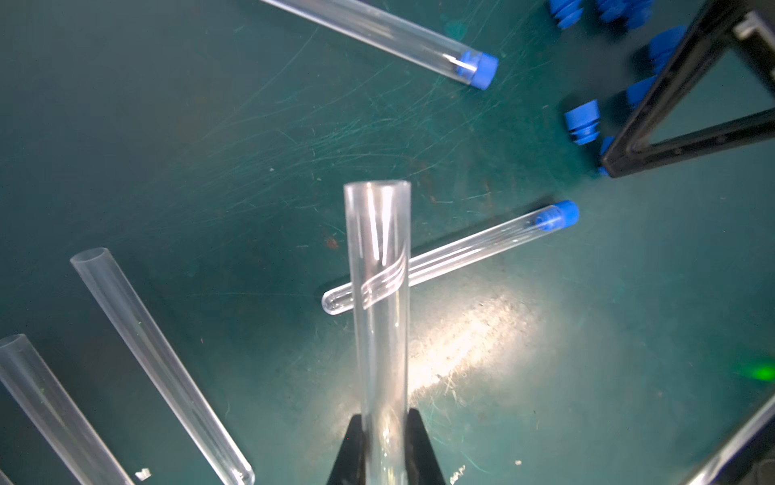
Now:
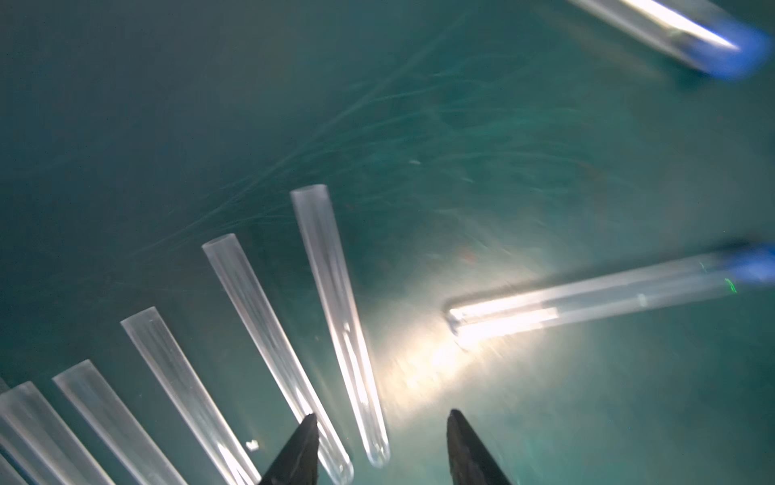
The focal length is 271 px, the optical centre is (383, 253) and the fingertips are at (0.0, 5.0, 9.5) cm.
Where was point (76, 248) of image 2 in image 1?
out of view
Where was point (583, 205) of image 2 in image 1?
[416, 189]
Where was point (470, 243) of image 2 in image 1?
[331, 231]
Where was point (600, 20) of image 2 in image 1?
[391, 56]
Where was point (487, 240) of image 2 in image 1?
[346, 227]
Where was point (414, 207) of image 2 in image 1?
[277, 207]
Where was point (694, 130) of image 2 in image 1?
[479, 126]
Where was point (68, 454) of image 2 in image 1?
out of view
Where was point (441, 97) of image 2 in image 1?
[285, 118]
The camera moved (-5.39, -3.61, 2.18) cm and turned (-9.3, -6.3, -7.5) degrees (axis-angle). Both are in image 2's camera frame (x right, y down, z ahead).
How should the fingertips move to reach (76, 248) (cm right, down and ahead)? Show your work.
In image 1: out of view, so can't triangulate
Depth by eye ≈ 14.4 cm
Right of the camera = (x − centre x) × depth / focal length = (76 − 383) × 14.4 / 271 = -16.3 cm
Down from the camera = (y − centre y) × depth / focal length = (248 − 253) × 14.4 / 271 = -0.3 cm
From the fingertips = (right, down, depth) − fingertips = (-16.3, -0.3, 14.4) − (0.0, 5.0, 9.5) = (-16.3, -5.3, 4.9) cm
Between the fingers? no
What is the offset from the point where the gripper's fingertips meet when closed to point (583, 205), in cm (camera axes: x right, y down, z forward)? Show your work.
In image 1: (416, 189)
Lens distortion: small
With the camera's turn undone = (416, 189) rotated by (9.3, 6.3, 7.5) degrees = (461, 146)
Parallax in x = 461 − 583 = -122 px
Pixels from centre = 461 − 383 = 78 px
Depth = (focal length × move right − pixels from centre × move ahead) / parallax = (271 × (-5.39) − 78 × 2.18) / (-122) = (-1460.69 − 170.04) / (-122) = -1630.73 / (-122) = 13.4 cm
Right of the camera = (x − centre x) × depth / focal length = (583 − 383) × 13.4 / 271 = 9.9 cm
Down from the camera = (y − centre y) × depth / focal length = (205 − 253) × 13.4 / 271 = -2.4 cm
From the fingertips = (right, down, depth) − fingertips = (9.9, -2.4, 13.4) − (0.0, 5.0, 9.5) = (9.9, -7.4, 3.9) cm
Between the fingers? no
